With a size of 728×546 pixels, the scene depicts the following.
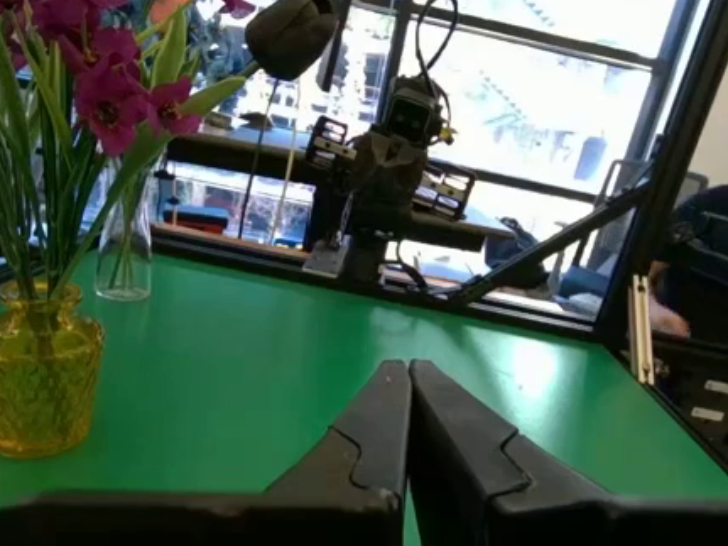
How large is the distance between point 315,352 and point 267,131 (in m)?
0.84

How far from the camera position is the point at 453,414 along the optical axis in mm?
78

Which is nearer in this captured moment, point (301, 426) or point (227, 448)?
point (227, 448)

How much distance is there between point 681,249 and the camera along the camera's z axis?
85.8 cm

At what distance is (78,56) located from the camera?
8.68 inches

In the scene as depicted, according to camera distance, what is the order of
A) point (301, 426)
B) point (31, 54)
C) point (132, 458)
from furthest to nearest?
point (301, 426), point (132, 458), point (31, 54)

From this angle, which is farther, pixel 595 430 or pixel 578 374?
pixel 578 374

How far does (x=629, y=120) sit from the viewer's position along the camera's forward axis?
342.9 centimetres

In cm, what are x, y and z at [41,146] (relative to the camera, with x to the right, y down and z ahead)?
(-16.4, -6.4, 27.7)

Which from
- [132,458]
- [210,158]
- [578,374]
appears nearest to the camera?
[132,458]

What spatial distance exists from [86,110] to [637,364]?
693 millimetres

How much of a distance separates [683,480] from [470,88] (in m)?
3.22

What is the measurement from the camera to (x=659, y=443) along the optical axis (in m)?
0.53

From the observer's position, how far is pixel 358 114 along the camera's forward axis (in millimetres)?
3440

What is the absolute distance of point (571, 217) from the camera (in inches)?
140.15

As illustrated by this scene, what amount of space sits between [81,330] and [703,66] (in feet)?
2.44

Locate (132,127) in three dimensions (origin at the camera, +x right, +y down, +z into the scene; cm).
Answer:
(-9.4, -5.9, 22.3)

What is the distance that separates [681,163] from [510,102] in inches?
113.98

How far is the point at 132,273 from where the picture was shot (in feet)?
1.98

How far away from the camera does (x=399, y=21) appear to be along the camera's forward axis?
10.747ft

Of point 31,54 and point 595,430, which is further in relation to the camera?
point 595,430

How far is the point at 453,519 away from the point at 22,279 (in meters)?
0.32

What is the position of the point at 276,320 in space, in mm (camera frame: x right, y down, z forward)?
(-100, 54, 623)
